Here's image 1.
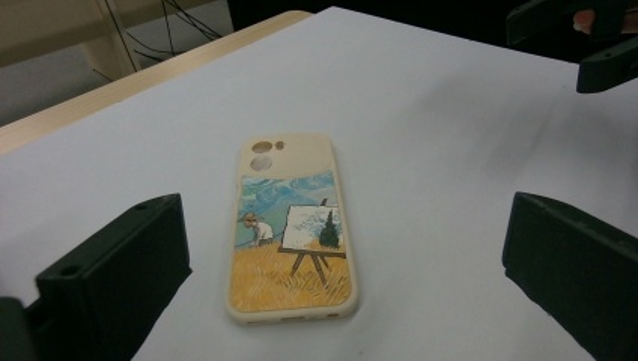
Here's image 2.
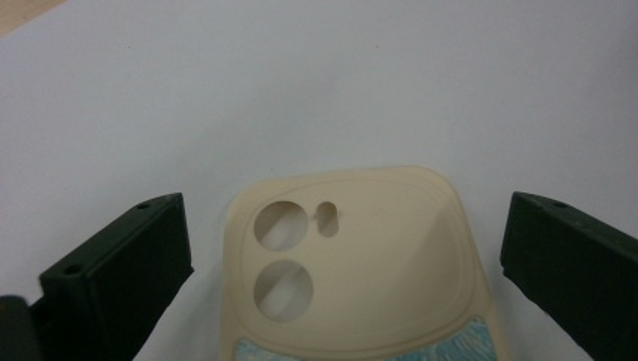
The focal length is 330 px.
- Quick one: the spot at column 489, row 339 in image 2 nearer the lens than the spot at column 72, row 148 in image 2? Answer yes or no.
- Yes.
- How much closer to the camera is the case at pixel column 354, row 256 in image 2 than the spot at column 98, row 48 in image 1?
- 149.6cm.
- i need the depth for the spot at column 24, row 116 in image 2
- ~15.2cm.
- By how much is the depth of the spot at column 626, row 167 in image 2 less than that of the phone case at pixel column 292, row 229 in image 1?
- 9.2cm.
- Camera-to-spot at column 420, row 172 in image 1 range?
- ~27.7cm.
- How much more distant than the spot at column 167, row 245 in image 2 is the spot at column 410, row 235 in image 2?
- ~2.9cm.
